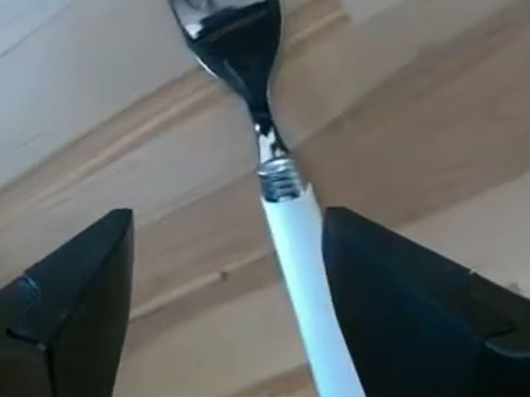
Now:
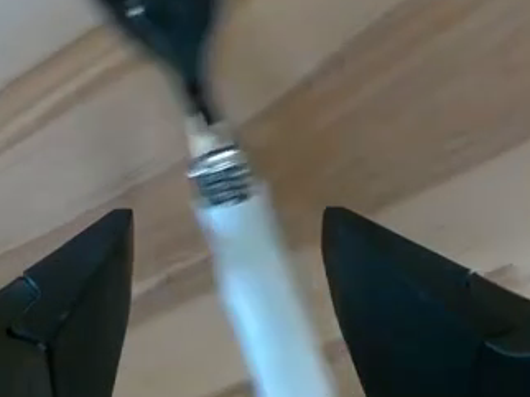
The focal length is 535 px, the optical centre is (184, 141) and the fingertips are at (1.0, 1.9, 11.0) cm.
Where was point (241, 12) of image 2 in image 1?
[291, 63]
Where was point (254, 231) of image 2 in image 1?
[301, 225]
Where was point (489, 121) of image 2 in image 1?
[490, 156]
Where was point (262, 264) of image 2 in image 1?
[304, 261]
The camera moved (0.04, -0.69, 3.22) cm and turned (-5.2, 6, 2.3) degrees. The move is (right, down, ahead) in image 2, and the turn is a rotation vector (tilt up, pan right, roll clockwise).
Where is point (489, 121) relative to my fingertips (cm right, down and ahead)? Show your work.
Match in image 1: (490, 156)
Lens distortion: small
Without the rotation = (490, 156) rotated by (5.2, -6, -2.3) degrees = (420, 97)
Disparity in x = 420 - 489 = -69 px
Pixels from centre = 420 - 184 = 236 px
Depth = (focal length · move right - pixels from centre · move ahead) / disparity = (535 · 0.04 - 236 · 3.22) / (-69) = (21.4 - 759.92) / (-69) = -738.52 / (-69) = 10.7 cm
Right of the camera = (x - centre x) · depth / focal length = (489 - 184) · 10.7 / 535 = 6.1 cm
Down from the camera = (y - centre y) · depth / focal length = (121 - 141) · 10.7 / 535 = -0.4 cm
Offset = (right, down, depth) - fingertips = (6.1, -0.4, 10.7) - (1.0, 1.9, 11.0) = (5.1, -2.3, -0.3) cm
Between the fingers? no
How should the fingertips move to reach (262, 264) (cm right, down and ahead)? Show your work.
Match in image 1: (304, 261)
Lens distortion: small
Without the rotation = (304, 261) rotated by (5.2, -6, -2.3) degrees = (248, 206)
Disparity in y = 206 - 264 = -58 px
Pixels from centre = 206 - 141 = 65 px
Depth = (focal length · move down - pixels from centre · move ahead) / disparity = (535 · (-0.69) - 65 · 3.22) / (-58) = (-369.15 - 209.3) / (-58) = -578.45 / (-58) = 10.0 cm
Right of the camera = (x - centre x) · depth / focal length = (262 - 184) · 10.0 / 535 = 1.5 cm
Down from the camera = (y - centre y) · depth / focal length = (264 - 141) · 10.0 / 535 = 2.3 cm
Offset = (right, down, depth) - fingertips = (1.5, 2.3, 10.0) - (1.0, 1.9, 11.0) = (0.5, 0.4, -1.0) cm
Between the fingers? yes
